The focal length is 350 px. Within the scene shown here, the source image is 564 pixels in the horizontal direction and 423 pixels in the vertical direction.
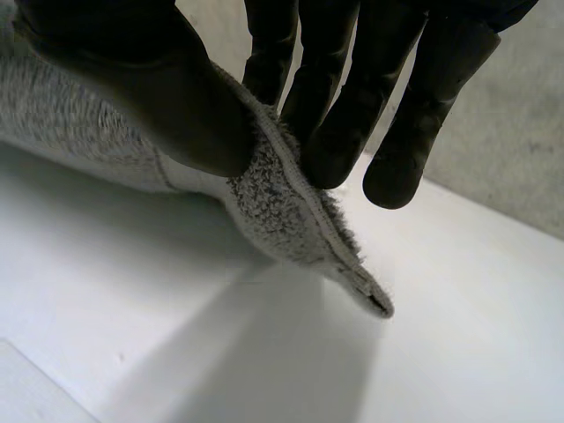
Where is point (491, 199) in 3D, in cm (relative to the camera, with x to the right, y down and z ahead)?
(32.8, -1.4, 53.2)

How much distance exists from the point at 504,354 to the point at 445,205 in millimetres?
256

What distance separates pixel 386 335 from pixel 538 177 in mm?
396

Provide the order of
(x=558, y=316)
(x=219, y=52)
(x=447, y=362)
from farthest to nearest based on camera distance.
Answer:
(x=219, y=52)
(x=558, y=316)
(x=447, y=362)

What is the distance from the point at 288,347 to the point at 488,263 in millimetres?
278

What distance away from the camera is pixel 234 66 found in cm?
65.6

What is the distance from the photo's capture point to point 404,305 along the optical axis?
30.3 cm

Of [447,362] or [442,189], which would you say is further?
[442,189]

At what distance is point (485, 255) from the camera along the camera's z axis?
1.324 ft

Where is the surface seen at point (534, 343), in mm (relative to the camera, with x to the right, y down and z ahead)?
(218, 115, 293)

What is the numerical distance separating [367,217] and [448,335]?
0.525 feet

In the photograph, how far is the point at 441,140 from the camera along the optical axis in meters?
0.538

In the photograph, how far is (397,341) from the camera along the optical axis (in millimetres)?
265

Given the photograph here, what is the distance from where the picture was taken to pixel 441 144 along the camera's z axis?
539 mm

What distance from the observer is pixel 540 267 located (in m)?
0.412

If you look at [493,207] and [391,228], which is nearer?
[391,228]

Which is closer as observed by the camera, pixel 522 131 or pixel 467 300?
pixel 467 300

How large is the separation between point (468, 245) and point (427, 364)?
20.8cm

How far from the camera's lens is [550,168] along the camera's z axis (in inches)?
19.14

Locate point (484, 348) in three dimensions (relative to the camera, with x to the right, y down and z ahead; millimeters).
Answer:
(166, 113, 278)

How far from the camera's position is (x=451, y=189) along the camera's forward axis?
21.82 inches

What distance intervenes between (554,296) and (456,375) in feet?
0.654

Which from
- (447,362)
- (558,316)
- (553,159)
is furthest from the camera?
(553,159)
